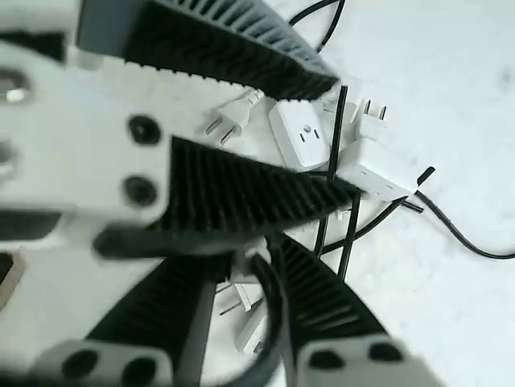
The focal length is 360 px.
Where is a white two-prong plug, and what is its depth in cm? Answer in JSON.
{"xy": [233, 116], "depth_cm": 26.3}
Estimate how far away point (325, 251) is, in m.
0.252
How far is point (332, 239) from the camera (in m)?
0.257
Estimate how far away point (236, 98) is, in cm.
28.0
